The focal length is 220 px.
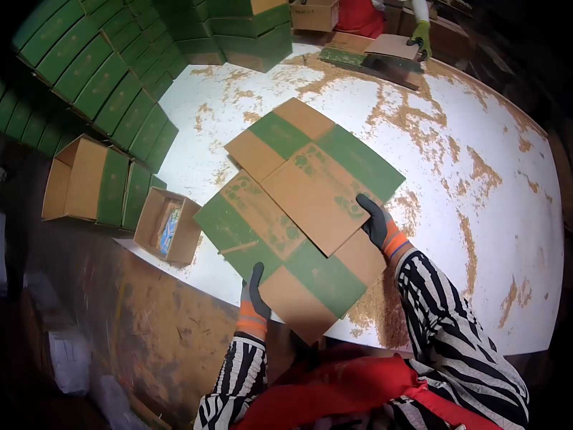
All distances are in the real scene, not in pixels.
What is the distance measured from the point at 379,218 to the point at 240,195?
34.1 cm

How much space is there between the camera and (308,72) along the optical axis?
76.9 centimetres

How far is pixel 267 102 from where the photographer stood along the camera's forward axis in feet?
2.44

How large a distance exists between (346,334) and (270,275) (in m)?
0.26

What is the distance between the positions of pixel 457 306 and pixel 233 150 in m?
0.66

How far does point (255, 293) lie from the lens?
0.45m

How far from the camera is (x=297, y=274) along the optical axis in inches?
18.97

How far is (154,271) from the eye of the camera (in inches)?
59.57

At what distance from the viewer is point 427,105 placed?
2.201ft

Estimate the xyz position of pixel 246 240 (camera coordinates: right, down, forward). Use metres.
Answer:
(-0.094, 0.061, 0.517)

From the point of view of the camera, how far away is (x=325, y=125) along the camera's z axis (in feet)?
1.90

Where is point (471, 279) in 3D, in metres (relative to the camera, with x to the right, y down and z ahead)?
(0.577, 0.200, 0.488)

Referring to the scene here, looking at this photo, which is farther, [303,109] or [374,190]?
[303,109]

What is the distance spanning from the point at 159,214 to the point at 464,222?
0.97 metres

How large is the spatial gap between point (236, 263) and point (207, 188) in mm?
283

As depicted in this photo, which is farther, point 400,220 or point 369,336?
point 400,220

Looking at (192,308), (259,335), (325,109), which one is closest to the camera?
(259,335)

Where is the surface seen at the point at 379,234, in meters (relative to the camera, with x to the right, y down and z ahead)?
(0.203, 0.042, 0.453)

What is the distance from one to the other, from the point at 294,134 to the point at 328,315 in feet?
1.54

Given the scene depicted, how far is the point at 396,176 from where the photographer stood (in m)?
0.49

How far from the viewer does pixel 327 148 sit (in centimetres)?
55.0

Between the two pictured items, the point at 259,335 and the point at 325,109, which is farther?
the point at 325,109

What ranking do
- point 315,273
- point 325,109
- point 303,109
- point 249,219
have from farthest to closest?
point 325,109, point 303,109, point 249,219, point 315,273
